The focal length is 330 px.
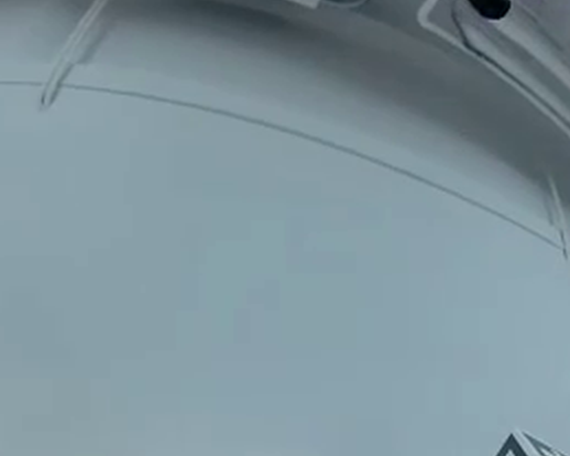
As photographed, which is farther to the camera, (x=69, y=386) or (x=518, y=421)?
(x=518, y=421)

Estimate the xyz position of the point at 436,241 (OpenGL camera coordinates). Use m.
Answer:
(0.627, -0.031, -1.324)

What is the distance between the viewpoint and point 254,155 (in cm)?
123.6

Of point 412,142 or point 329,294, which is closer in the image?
point 329,294

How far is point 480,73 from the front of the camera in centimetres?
228.0

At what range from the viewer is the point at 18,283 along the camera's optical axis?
0.780m

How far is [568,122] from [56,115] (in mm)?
2542

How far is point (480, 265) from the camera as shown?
1.356m

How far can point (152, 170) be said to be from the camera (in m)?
1.079

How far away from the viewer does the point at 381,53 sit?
2028 mm

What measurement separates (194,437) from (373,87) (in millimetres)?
1780

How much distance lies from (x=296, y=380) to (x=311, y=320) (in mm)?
189

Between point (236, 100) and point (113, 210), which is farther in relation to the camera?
point (236, 100)

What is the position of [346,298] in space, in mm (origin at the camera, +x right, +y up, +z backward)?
(197, -220, -1039)

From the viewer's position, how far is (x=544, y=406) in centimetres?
108.6

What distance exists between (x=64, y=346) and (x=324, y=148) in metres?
1.120

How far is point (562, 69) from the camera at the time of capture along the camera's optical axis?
1482 millimetres

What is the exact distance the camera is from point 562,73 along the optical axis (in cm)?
149.8

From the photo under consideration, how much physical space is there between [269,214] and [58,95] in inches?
35.26

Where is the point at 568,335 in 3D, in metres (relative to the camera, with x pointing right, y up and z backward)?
(1.553, -0.480, -1.380)

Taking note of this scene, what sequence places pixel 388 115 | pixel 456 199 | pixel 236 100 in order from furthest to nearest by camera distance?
pixel 388 115 → pixel 456 199 → pixel 236 100

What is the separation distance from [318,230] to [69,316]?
2.596 feet

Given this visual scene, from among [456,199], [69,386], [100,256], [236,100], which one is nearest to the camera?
[69,386]
